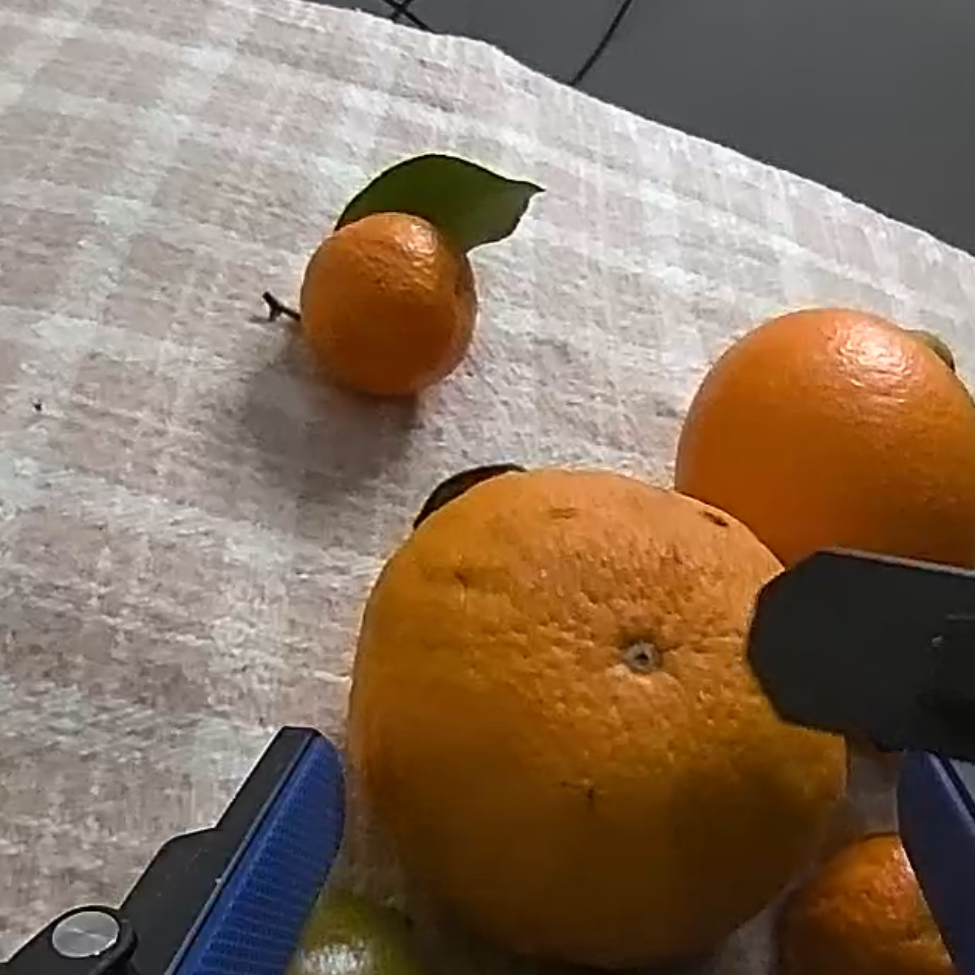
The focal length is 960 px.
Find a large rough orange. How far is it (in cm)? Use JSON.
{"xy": [591, 717], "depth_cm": 11.2}
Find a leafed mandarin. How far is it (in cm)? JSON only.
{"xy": [390, 299], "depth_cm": 17.5}
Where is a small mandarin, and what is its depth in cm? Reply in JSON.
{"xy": [862, 949], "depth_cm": 13.5}
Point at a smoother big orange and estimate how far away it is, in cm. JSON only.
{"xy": [839, 438], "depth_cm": 16.5}
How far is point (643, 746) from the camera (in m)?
0.112
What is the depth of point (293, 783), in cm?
10.4
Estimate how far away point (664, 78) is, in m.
0.601
